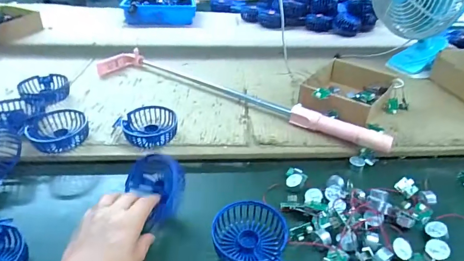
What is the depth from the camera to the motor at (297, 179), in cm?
49.3
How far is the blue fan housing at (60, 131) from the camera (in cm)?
53.7
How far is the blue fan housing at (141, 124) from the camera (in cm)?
54.9
